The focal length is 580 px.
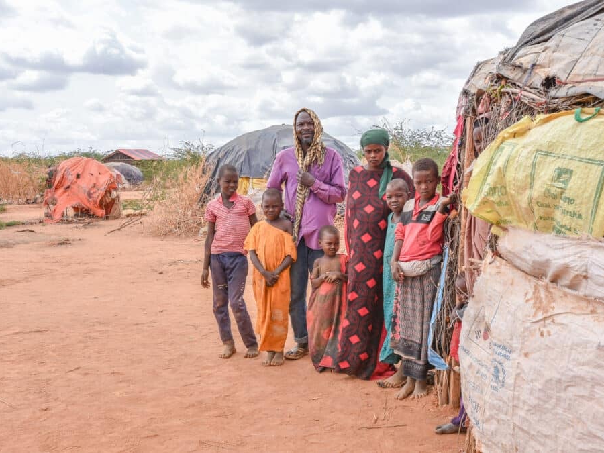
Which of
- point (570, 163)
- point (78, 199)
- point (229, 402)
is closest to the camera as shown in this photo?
point (570, 163)

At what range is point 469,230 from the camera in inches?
124

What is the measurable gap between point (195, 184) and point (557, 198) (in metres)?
11.0

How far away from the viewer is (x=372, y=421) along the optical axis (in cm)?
351

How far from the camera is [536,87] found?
250cm

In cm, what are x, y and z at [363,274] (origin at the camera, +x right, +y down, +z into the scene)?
(44, 34, 408)

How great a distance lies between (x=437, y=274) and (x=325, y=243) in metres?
0.91

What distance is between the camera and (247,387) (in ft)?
13.4

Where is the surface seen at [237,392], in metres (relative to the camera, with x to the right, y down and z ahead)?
(-0.45, 1.16, 4.01)

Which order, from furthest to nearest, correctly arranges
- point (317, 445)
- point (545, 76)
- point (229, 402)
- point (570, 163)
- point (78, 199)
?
point (78, 199), point (229, 402), point (317, 445), point (545, 76), point (570, 163)

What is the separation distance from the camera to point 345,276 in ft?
14.1

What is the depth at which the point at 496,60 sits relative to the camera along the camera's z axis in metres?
3.13

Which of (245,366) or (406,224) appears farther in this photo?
(245,366)

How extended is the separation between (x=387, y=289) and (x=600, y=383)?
2.12m

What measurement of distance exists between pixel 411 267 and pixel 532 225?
1.42 meters

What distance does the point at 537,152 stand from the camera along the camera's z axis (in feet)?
7.14

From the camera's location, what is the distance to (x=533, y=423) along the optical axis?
2.13m

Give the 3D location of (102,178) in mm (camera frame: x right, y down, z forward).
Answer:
(-5294, -1280, 15256)

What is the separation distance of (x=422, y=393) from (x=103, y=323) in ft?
11.6

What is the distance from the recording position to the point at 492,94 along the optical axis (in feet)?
9.51

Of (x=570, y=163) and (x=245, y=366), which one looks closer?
(x=570, y=163)

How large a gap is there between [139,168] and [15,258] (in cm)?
2611

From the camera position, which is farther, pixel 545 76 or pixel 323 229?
pixel 323 229
